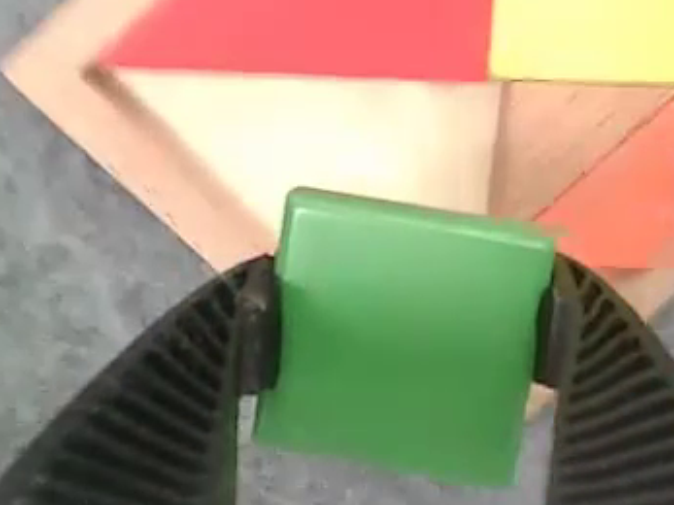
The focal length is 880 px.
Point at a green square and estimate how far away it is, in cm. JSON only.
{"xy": [408, 303], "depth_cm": 12.5}
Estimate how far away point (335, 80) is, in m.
0.17
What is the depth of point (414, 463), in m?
0.13
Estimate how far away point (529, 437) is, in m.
0.20
